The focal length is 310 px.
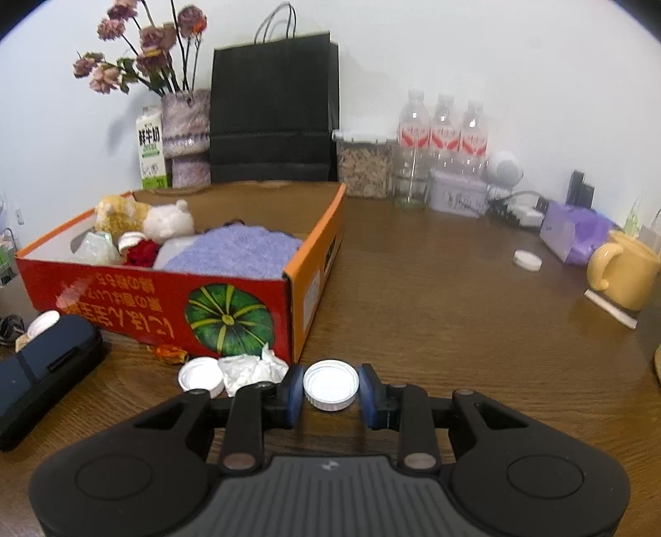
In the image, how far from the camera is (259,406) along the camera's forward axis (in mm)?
82

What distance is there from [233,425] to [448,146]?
622 millimetres

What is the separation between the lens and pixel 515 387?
0.183 m

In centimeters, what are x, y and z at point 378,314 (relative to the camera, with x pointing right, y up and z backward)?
(3.9, -1.3, -25.4)

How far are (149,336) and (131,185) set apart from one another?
0.818 meters

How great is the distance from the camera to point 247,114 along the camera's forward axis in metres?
0.509

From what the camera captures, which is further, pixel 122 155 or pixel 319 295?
pixel 122 155

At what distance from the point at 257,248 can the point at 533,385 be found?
0.824ft

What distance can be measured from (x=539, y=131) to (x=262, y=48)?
0.611 metres

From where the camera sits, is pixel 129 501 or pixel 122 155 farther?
pixel 122 155

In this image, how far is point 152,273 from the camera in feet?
0.534

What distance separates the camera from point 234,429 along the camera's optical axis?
69 millimetres

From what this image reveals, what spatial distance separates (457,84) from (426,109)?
0.334 ft

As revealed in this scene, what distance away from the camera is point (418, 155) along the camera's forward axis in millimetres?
511

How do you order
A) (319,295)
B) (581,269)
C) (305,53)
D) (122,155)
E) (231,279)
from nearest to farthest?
(231,279)
(319,295)
(581,269)
(305,53)
(122,155)

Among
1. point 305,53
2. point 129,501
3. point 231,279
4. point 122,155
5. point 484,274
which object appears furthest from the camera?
point 122,155

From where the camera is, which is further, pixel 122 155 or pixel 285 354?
pixel 122 155

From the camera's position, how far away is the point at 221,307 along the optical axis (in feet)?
0.553

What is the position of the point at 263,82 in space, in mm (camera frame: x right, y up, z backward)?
(-129, 412, -471)

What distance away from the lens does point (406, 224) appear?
44.5 centimetres

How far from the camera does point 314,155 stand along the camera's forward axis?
0.530 meters

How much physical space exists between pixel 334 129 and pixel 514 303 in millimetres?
463

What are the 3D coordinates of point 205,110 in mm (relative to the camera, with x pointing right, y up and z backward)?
(-271, 403, -532)
